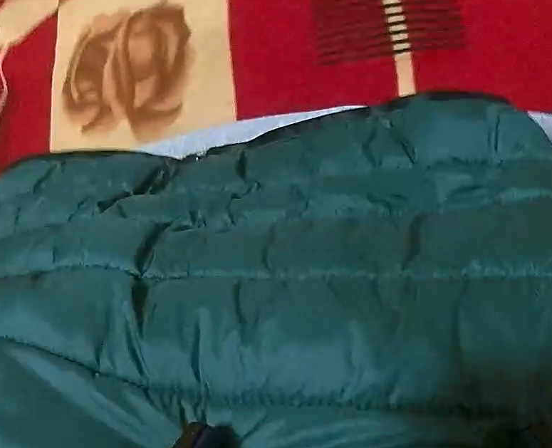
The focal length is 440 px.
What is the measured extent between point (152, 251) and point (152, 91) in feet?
0.894

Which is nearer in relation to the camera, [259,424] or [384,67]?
[259,424]

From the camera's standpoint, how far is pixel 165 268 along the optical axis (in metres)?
0.173

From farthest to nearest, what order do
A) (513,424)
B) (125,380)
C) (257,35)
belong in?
(257,35), (125,380), (513,424)

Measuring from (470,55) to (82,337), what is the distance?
29.7 centimetres

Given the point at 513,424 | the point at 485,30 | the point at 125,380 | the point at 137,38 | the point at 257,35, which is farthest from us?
the point at 137,38

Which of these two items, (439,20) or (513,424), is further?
(439,20)

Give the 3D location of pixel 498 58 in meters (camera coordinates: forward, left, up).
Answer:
(0.274, -0.150, 0.128)

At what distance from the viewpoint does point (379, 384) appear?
0.111 m

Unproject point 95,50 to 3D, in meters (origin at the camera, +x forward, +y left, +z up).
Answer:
(0.450, 0.212, 0.205)

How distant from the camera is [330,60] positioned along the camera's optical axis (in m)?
0.329

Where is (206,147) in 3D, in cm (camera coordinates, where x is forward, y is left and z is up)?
(34.2, 5.6, 6.1)

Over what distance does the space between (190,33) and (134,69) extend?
0.073 m

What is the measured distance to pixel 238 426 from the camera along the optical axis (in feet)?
0.386

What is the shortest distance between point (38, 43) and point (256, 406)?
59.2 cm

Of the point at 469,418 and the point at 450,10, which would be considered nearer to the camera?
the point at 469,418

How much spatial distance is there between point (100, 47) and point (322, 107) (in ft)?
0.939

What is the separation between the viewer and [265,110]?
35.5 cm

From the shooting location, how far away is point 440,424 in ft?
0.327

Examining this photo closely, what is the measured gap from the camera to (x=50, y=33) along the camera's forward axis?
494 mm

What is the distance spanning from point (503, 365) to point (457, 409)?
1.8 centimetres

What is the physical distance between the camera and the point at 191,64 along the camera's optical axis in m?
0.384

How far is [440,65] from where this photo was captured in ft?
0.962
